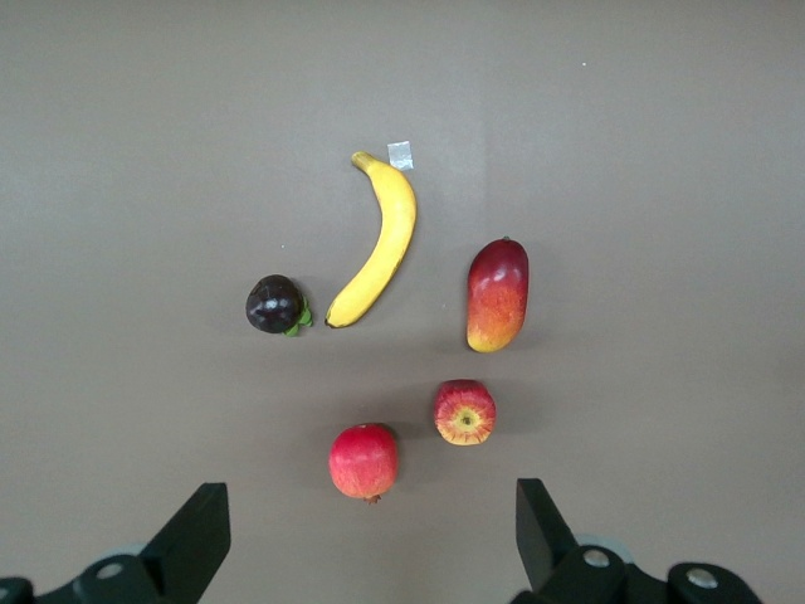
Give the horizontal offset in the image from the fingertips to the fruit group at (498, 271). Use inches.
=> Close to 4.0 inches to the right.
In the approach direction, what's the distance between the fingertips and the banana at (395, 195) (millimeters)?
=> Still 357 millimeters.
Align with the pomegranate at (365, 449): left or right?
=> Left for the pomegranate at (365, 449).
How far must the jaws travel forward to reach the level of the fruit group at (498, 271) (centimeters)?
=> Estimated 33.4 centimeters.
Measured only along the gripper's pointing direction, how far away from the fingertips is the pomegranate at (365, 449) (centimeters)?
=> Around 34.5 centimeters to go.
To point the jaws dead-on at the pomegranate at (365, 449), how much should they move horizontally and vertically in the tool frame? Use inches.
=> You'd move 1.3 inches to the left and 4.7 inches down.
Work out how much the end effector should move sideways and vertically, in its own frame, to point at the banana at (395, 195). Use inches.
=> In the gripper frame, pointing the fingers straight at the banana at (395, 195) calls for a shift of 0.1 inches to the left and 5.8 inches up.
